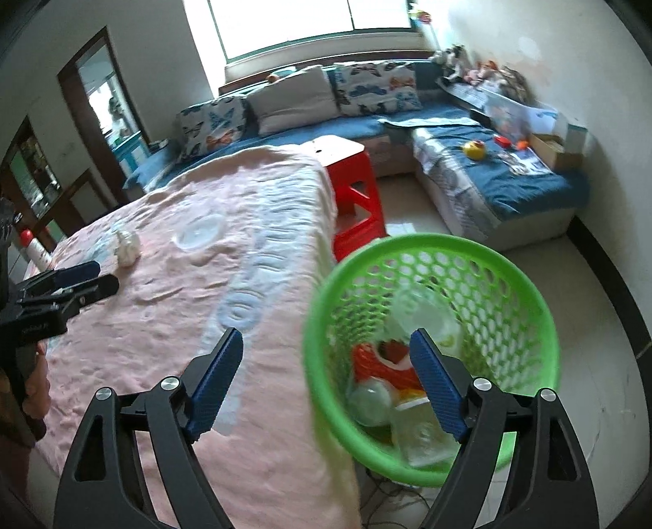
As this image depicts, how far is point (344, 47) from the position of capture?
181.5cm

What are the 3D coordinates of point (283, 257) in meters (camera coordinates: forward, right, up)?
(0.285, -0.048, 0.008)

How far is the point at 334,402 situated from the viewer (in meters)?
0.175

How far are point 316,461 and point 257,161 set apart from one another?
494 millimetres

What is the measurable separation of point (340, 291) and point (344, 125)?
1.485 m

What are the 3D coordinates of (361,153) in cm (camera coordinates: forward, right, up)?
(82.7, 12.4, 38.8)

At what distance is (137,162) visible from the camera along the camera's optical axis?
2655mm

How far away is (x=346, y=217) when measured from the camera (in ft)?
4.148

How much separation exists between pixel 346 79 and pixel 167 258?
178.8cm

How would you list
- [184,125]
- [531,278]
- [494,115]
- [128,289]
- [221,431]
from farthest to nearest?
[184,125], [494,115], [531,278], [128,289], [221,431]

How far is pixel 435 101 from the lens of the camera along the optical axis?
1532 millimetres

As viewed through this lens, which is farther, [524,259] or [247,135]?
[247,135]

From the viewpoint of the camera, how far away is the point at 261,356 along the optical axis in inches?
8.18

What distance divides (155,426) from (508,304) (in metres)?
0.345

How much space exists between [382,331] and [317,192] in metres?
0.224

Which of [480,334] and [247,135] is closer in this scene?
[480,334]

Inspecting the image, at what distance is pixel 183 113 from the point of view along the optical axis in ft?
5.004

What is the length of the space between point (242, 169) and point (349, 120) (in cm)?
131.8

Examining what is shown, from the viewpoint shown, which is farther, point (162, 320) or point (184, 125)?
point (184, 125)

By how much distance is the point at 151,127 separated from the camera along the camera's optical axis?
5.477ft

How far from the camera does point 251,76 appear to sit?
172.6 cm

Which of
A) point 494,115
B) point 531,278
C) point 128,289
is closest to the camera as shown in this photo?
point 128,289

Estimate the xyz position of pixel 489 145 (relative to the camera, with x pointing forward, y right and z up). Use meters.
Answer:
(0.963, 0.801, 0.580)
